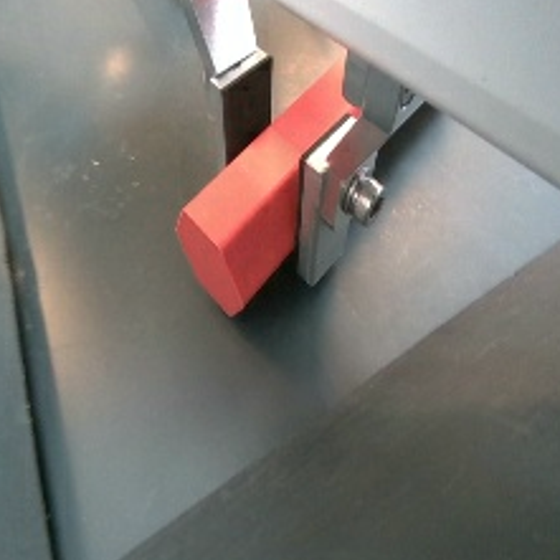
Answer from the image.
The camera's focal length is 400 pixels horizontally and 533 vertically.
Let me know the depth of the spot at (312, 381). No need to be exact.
About 13 centimeters.
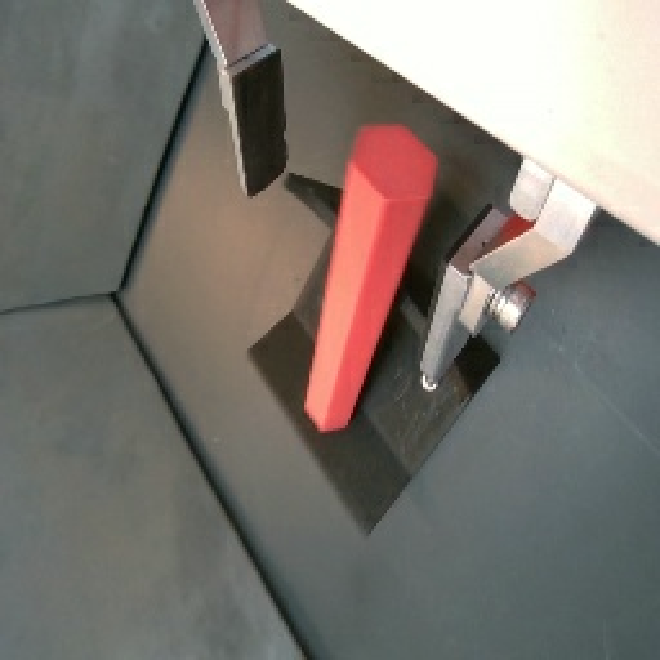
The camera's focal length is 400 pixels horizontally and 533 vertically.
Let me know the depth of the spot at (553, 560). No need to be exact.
About 22 centimeters.
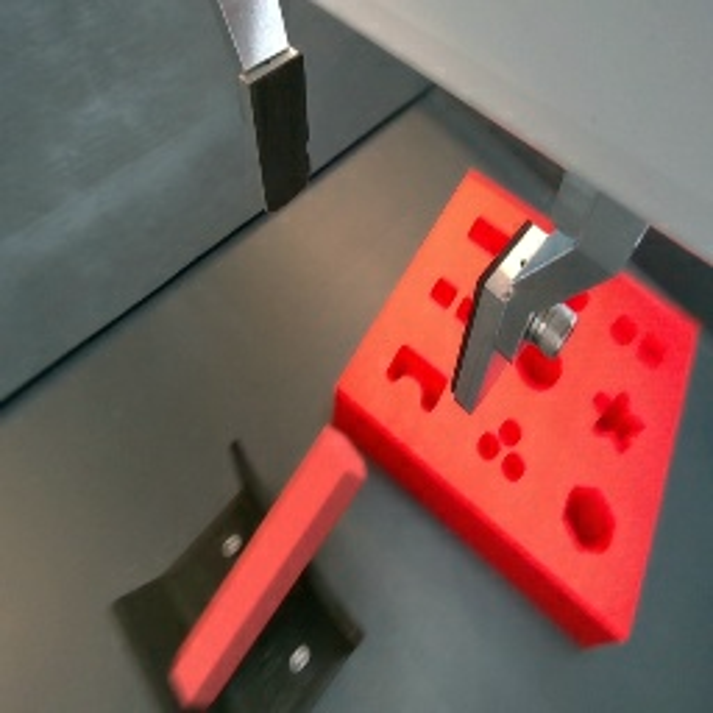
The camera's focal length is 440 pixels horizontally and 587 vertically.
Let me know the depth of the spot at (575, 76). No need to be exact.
About 7 centimeters.
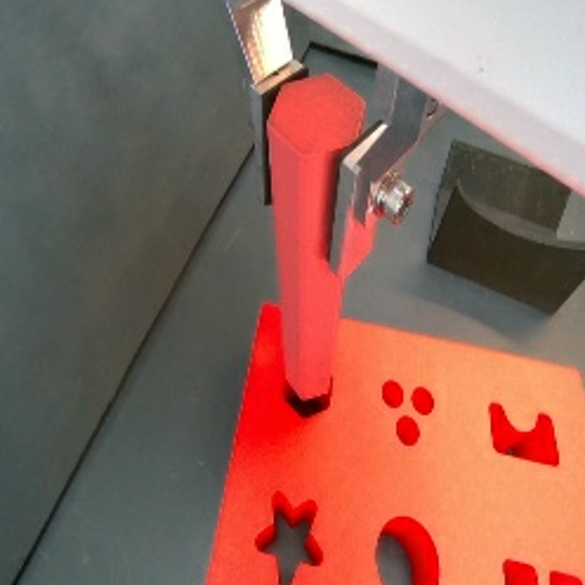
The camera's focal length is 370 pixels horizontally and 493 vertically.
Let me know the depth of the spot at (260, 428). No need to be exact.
About 24 centimeters.
